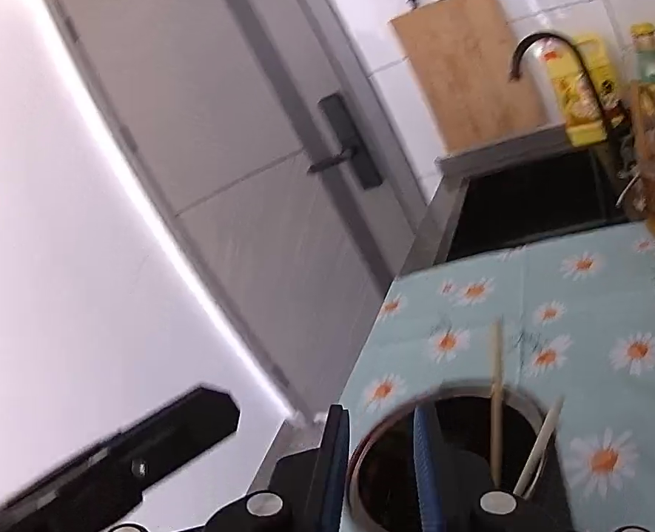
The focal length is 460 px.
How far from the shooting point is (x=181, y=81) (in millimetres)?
1286

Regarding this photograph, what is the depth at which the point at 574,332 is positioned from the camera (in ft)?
1.436

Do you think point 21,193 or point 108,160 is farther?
point 108,160

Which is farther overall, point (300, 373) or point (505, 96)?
point (300, 373)

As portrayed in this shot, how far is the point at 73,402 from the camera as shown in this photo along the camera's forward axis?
1238 mm

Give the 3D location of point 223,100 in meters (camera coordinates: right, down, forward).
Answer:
(-0.318, -0.497, 1.277)

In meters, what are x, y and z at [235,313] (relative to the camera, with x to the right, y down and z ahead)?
(-0.357, 0.179, 1.734)

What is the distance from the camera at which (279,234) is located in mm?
1468

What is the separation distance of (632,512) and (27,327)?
4.852ft

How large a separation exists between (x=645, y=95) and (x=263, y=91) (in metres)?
1.020

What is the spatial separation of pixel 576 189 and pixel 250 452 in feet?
5.136

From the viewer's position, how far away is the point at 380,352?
59.6 cm

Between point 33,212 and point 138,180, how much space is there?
0.416 metres

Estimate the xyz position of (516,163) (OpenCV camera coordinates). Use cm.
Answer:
(42.9, -24.6, 97.0)

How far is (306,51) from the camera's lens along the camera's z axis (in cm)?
110.9

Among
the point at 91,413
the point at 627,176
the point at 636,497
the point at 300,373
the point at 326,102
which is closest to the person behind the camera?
the point at 636,497

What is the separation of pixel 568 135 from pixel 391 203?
0.520 metres

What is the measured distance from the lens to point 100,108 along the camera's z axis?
1428 mm

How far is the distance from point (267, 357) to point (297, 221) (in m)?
0.659

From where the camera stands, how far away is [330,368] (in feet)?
5.666

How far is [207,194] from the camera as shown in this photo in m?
1.481

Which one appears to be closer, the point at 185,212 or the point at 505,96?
the point at 505,96

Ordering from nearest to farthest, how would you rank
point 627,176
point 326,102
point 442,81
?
point 627,176 < point 442,81 < point 326,102
